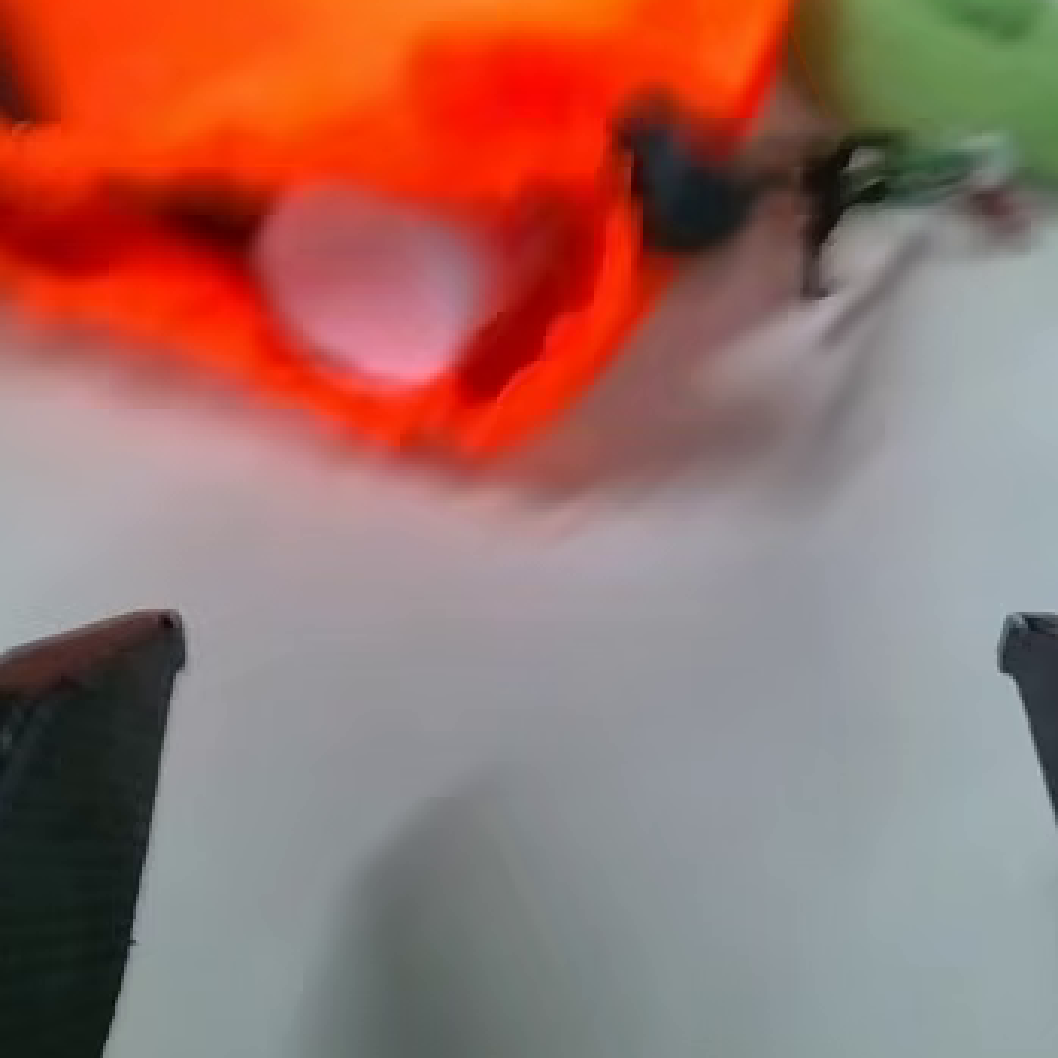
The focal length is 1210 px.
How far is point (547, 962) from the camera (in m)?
0.126
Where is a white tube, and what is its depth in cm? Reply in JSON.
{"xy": [386, 283], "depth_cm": 15.1}
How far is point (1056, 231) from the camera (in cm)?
20.0
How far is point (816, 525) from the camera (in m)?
0.162
